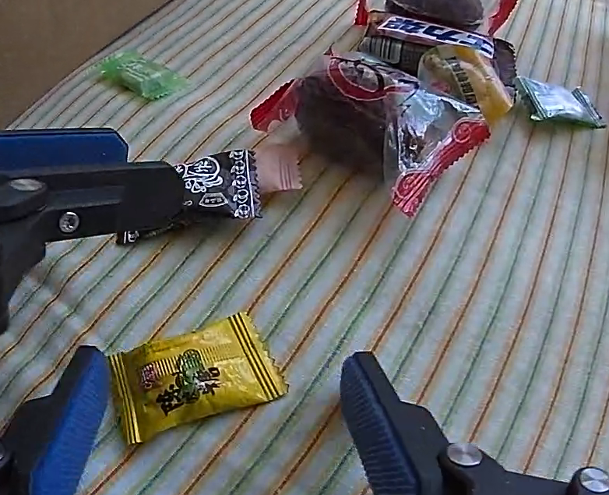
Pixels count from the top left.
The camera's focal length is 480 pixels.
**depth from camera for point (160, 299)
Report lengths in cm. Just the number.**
14.7

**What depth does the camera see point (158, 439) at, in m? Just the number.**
0.122

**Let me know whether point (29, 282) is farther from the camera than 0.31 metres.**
No.

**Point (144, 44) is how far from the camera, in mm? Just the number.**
232

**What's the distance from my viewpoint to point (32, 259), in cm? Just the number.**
8.8

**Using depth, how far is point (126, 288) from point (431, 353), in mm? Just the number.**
98

